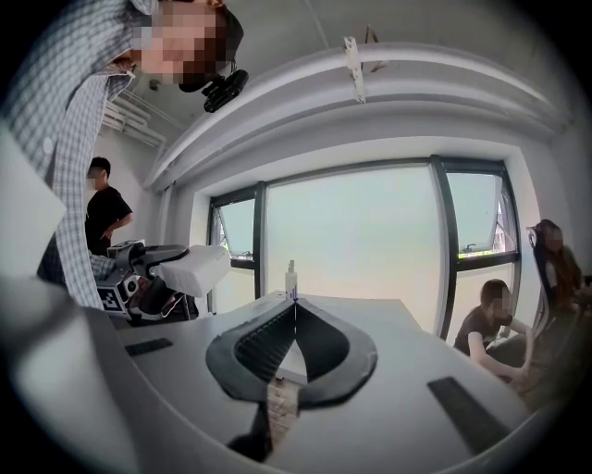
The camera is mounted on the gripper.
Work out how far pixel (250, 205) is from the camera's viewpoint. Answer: Depth: 1.55 metres.
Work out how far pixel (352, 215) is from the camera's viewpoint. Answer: Depth: 1.10 metres.
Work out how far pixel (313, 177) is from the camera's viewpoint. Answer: Depth: 1.24 metres.
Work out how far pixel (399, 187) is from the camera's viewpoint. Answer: Depth: 0.97 metres.
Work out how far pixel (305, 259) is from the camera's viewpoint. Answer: Depth: 1.22 metres.
